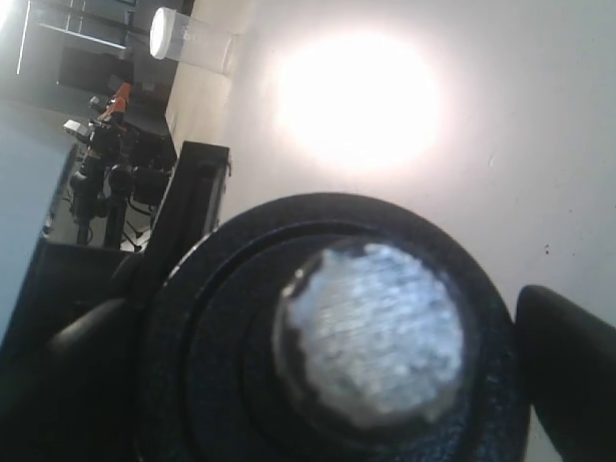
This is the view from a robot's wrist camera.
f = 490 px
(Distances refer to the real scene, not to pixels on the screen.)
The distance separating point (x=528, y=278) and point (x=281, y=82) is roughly 18 inches.
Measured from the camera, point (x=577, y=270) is 7 inches away.
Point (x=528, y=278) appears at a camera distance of 8 inches.
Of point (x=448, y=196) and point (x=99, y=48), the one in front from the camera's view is point (x=448, y=196).
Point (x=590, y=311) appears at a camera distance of 7 inches.
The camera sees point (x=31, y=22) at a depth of 141 inches.
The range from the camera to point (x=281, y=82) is 24 inches.
